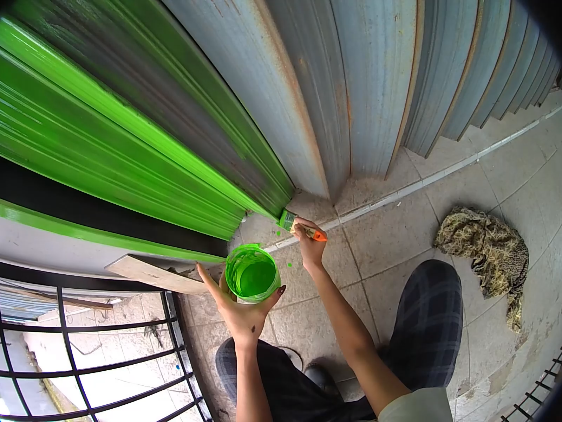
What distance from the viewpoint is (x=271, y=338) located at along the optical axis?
576 mm

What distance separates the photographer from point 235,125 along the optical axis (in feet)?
1.010

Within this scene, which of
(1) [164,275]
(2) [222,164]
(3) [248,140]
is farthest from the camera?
(1) [164,275]

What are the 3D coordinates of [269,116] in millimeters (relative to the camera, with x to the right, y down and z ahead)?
(-15, -142, 304)

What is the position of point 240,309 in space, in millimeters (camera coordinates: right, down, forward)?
(-59, 146, 294)

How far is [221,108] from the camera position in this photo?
0.271 m

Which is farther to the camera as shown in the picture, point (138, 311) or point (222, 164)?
point (138, 311)

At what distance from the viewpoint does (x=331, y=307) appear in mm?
404

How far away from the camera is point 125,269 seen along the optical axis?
1.360 feet

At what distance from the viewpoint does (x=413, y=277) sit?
13.21 inches

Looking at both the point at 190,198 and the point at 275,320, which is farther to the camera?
the point at 275,320

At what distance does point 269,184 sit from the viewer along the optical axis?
469mm

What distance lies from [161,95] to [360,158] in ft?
1.511

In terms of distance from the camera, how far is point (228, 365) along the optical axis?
303 millimetres

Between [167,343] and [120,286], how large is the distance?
0.324 metres

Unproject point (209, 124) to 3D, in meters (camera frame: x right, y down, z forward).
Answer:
(-0.095, -0.116, 0.263)

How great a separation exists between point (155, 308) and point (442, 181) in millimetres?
1148

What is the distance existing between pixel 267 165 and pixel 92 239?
1.195ft

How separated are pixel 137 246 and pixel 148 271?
0.142m

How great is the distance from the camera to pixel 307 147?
0.339m

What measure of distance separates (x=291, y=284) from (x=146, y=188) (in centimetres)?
46.7

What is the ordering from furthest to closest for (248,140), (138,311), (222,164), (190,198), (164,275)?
(138,311) > (164,275) > (190,198) > (248,140) > (222,164)

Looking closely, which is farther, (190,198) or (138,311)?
(138,311)
